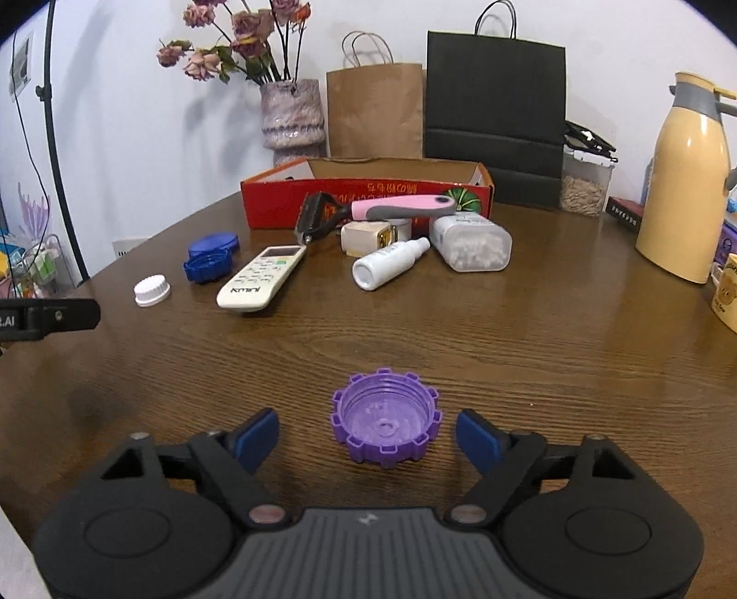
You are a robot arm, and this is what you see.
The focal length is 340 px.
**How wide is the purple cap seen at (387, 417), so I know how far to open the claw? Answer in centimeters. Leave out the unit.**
5.1

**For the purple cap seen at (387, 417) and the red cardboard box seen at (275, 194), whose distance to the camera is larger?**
red cardboard box

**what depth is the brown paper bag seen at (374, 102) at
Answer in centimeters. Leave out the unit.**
56.0

